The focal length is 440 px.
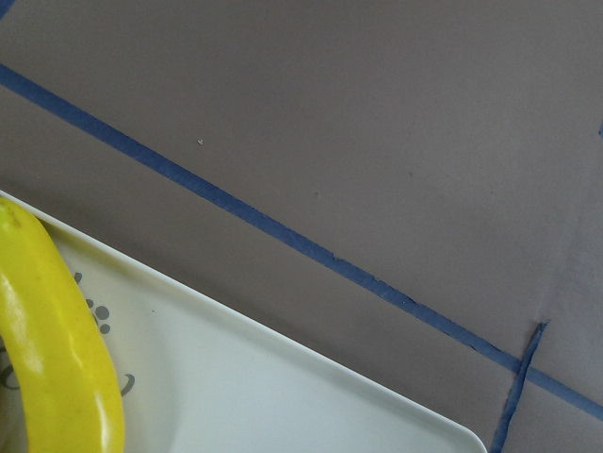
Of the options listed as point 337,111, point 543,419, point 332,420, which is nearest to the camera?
point 332,420

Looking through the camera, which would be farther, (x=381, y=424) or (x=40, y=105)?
(x=381, y=424)

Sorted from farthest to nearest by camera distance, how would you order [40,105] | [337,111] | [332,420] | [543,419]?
[543,419] > [337,111] > [332,420] > [40,105]

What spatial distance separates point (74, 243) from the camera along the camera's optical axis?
0.234 metres

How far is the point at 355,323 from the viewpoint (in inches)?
11.06

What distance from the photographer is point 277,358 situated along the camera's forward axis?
0.262 metres

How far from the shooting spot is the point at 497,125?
330 mm

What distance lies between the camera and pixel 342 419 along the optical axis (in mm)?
270

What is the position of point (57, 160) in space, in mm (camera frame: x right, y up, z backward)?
(-134, 37, -239)

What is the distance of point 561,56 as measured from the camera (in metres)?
0.357

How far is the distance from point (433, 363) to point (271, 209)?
15.0 centimetres

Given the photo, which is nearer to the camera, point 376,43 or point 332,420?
point 332,420

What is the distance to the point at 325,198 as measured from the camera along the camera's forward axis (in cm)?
28.3

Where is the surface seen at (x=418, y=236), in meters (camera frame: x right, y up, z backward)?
(0.080, -0.005, -0.301)

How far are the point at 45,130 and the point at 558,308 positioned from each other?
0.365 meters

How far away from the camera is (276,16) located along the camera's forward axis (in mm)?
285

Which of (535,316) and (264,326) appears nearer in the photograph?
(264,326)

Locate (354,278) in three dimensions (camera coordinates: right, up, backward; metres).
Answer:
(0.034, -0.032, -0.284)

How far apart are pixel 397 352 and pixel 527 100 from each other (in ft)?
0.722

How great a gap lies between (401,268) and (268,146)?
4.71 inches

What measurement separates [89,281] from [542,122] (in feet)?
1.119

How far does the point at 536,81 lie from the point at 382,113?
0.142 m

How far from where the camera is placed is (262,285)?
0.870ft
